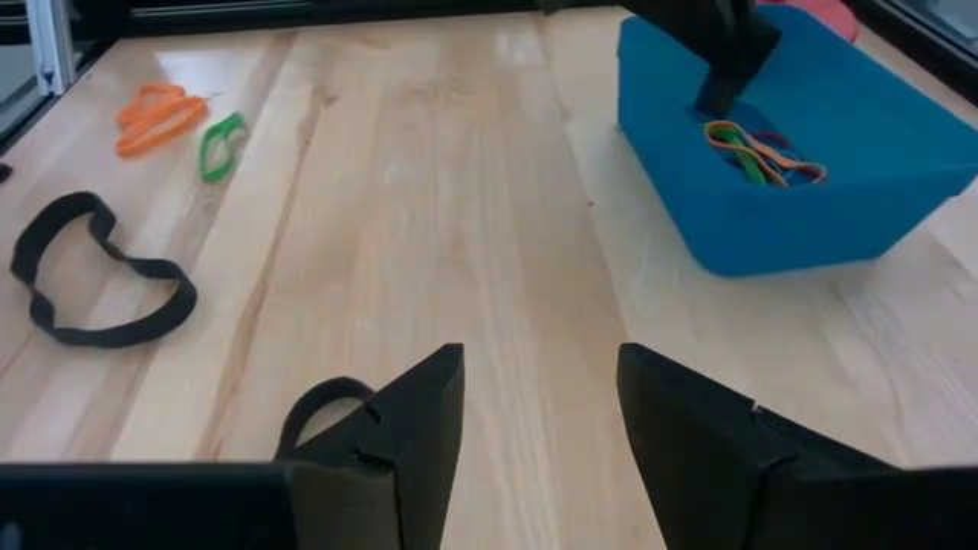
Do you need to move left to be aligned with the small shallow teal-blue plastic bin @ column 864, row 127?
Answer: No
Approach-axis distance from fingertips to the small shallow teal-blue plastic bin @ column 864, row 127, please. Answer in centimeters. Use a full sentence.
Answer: The gripper's remaining advance to be level with the small shallow teal-blue plastic bin @ column 864, row 127 is 19.9 centimeters.
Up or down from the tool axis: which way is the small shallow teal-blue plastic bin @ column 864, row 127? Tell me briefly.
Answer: It's up in the gripper's frame.
